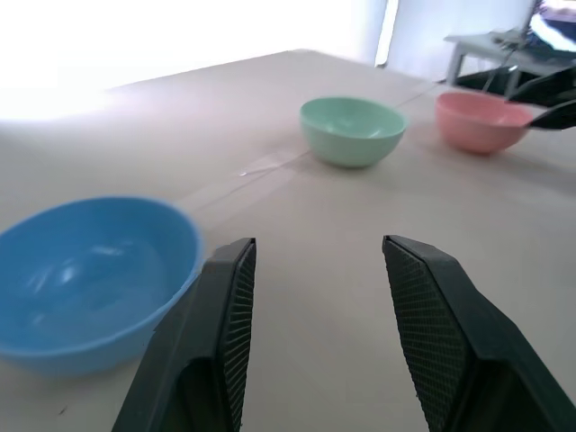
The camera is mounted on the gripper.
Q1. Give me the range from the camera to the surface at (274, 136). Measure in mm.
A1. Around 511 millimeters.

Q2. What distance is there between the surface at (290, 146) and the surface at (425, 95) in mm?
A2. 399 millimeters or so.

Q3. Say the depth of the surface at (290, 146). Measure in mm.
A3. Roughly 486 millimeters from the viewpoint.

